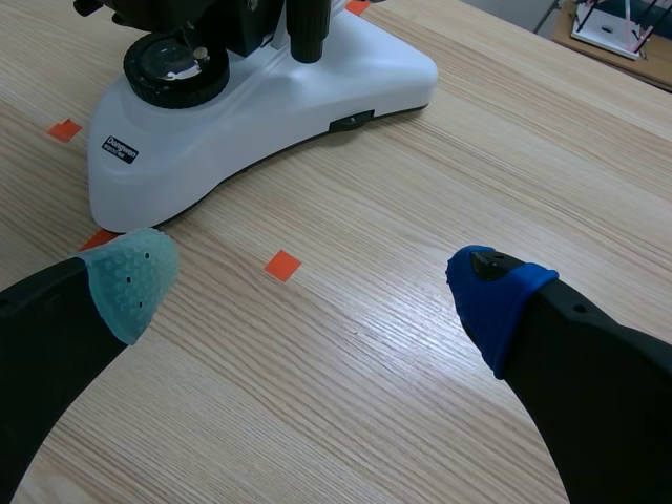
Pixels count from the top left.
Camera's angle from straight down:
27 degrees
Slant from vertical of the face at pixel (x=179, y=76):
85 degrees
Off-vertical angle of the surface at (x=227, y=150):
5 degrees
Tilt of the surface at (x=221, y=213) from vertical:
90 degrees
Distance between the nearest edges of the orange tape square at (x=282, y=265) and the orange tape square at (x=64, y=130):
19.5 cm
